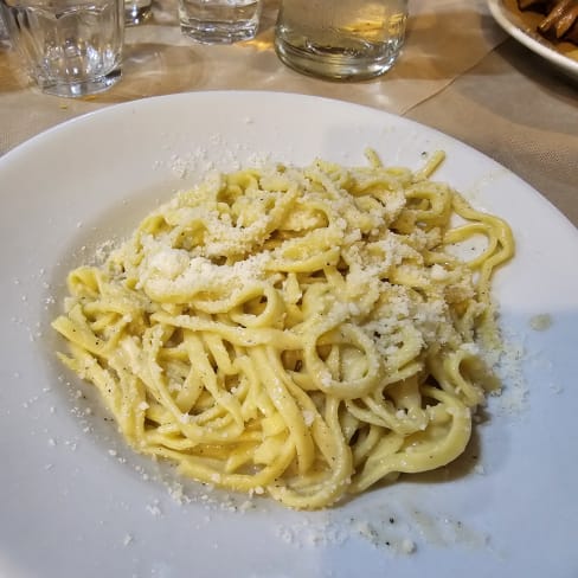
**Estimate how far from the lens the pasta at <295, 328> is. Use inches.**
16.1 inches.

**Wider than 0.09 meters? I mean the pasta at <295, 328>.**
Yep.

